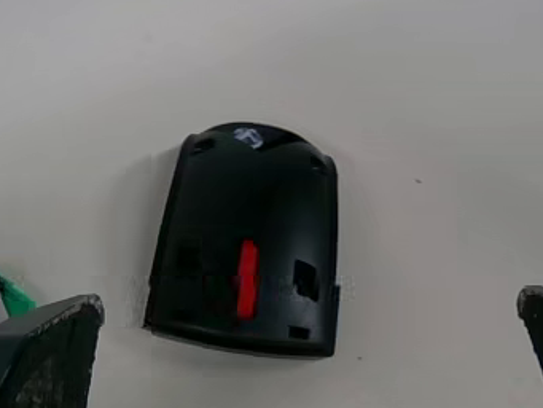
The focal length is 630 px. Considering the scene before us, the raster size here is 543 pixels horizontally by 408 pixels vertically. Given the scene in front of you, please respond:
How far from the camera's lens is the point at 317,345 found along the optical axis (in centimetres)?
18.2

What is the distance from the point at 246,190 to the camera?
20.1cm

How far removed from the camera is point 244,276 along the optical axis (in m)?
0.183

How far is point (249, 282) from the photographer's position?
18.2 centimetres

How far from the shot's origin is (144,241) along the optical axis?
21.5 centimetres

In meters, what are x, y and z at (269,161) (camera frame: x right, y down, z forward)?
(-0.001, -0.014, 0.212)

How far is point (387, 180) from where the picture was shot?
253mm

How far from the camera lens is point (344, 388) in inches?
7.31

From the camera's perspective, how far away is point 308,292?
0.611 feet

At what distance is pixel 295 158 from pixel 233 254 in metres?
0.047

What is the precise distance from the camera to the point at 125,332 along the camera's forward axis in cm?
18.8

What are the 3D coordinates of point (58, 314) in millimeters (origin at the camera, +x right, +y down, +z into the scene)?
(-29, 15, 84)

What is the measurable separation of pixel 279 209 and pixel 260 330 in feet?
0.133

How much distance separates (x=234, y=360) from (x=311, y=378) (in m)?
0.024

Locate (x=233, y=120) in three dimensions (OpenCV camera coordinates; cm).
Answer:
(-1.6, -3.5, 26.6)

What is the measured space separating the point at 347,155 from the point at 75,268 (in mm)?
119
